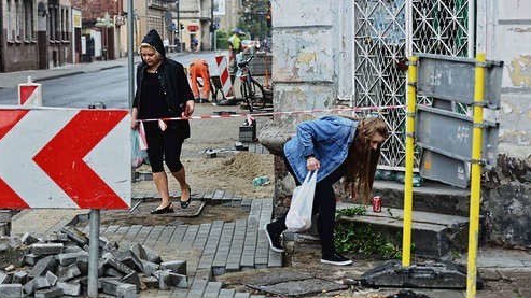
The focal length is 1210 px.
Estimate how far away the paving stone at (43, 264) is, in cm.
846.9
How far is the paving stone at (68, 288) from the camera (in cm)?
821.1
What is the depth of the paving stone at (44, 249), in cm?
884.4
